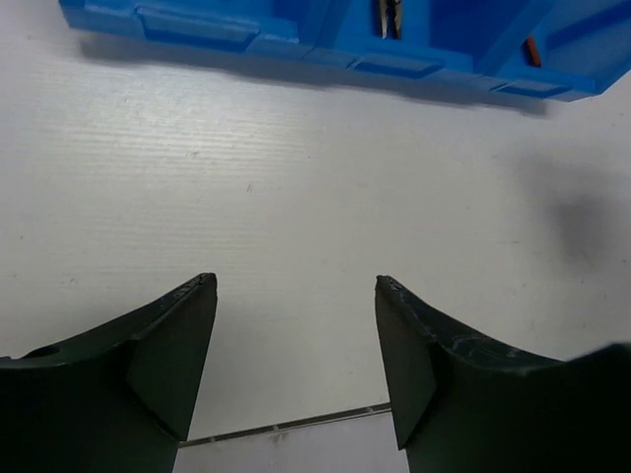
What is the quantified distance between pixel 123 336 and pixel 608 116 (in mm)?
584

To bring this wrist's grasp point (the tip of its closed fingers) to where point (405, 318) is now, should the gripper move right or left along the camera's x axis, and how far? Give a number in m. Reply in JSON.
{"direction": "right", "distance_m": 0.031}

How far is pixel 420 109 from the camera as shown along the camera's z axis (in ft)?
1.192

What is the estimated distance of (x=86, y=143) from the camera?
0.265 meters

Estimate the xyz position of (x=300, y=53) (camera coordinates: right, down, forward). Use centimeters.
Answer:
(-0.6, -13.4, 27.6)

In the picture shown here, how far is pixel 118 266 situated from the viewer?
0.278 metres

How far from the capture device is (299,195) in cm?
32.6

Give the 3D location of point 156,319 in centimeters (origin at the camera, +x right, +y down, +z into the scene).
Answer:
(-3.8, 2.0, 9.7)

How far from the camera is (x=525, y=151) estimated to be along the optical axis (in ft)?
1.374

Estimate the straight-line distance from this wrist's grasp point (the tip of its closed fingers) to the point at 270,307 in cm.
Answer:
18.1

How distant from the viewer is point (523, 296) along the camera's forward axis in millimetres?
435

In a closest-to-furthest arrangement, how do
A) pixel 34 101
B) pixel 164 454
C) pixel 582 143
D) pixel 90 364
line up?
pixel 90 364, pixel 164 454, pixel 34 101, pixel 582 143

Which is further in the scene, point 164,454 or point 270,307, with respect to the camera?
point 270,307

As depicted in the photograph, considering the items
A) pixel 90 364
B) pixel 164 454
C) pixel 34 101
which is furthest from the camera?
pixel 34 101

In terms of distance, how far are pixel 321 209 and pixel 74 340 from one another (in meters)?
0.262

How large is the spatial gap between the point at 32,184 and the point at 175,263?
107mm

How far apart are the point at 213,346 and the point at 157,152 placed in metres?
0.156

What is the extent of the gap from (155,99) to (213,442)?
0.272 m

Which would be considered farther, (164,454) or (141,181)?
(141,181)

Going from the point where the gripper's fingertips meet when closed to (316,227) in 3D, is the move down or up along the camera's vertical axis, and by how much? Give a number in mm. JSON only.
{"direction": "up", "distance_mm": 28}

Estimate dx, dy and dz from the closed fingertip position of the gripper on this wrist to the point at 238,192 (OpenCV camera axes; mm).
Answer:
(-50, -54, 157)

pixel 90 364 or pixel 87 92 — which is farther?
pixel 87 92

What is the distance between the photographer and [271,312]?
0.325 metres

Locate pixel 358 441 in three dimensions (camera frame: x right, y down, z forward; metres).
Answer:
(0.048, 0.191, 0.364)

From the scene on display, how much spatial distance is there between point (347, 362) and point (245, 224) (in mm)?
159

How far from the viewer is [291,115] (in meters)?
0.318

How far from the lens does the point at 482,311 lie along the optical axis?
41.3 centimetres
